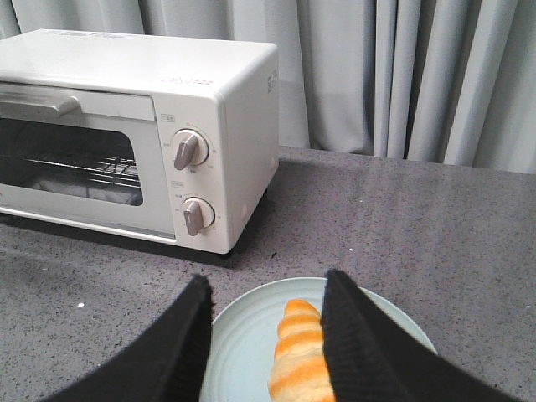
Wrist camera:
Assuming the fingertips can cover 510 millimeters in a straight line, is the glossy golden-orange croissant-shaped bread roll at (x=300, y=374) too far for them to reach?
no

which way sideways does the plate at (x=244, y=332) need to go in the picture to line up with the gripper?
right

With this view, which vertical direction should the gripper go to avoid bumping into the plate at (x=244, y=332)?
up

